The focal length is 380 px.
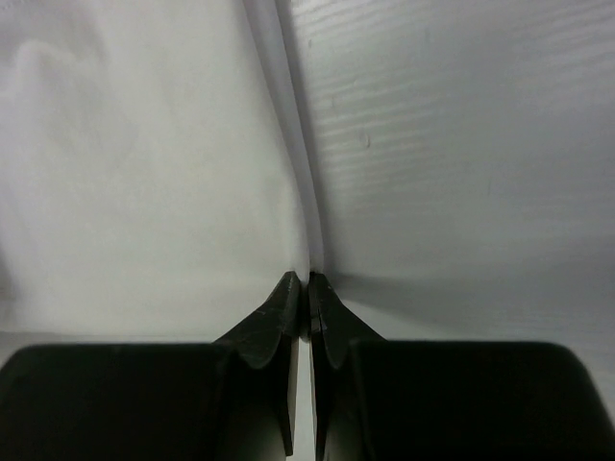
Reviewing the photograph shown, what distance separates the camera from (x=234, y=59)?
12.2 cm

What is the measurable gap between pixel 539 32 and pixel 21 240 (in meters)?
0.251

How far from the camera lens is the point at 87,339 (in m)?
0.218

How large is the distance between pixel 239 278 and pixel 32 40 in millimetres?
126

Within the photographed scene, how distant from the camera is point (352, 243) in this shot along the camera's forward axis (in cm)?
13.6

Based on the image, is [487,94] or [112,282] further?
[112,282]

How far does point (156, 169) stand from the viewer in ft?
0.499

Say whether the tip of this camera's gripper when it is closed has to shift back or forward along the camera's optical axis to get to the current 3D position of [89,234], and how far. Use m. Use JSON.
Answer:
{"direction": "forward", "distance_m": 0.033}

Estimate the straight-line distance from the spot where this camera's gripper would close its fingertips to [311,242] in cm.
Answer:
1.8

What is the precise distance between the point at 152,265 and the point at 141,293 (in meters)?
0.021

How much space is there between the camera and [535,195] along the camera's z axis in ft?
0.356

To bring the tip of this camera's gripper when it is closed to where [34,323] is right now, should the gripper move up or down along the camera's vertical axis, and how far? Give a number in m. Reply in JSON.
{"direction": "down", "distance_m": 0.039}

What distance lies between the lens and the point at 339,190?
0.429 ft

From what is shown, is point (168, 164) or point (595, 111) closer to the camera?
point (595, 111)

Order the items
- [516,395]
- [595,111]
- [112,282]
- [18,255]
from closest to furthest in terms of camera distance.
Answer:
[516,395] < [595,111] < [112,282] < [18,255]

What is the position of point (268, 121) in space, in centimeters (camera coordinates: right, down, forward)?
(-1.2, -3.6, 12.7)

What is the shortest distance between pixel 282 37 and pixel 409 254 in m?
0.082

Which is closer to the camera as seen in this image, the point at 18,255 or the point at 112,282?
the point at 112,282

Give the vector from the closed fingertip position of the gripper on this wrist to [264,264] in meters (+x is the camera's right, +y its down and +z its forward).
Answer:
(-0.016, -0.007, 0.001)

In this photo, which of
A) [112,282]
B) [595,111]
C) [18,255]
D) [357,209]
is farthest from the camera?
[18,255]

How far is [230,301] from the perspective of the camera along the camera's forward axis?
0.166 m

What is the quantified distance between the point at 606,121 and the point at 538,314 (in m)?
0.060

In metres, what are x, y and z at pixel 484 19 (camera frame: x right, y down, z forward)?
(0.048, -0.055, 0.099)

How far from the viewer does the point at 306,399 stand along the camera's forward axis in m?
0.170

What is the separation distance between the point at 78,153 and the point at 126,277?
0.061 metres

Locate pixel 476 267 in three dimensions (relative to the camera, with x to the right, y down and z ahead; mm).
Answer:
(56, 13, 123)

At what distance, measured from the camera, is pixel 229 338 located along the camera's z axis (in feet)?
0.273
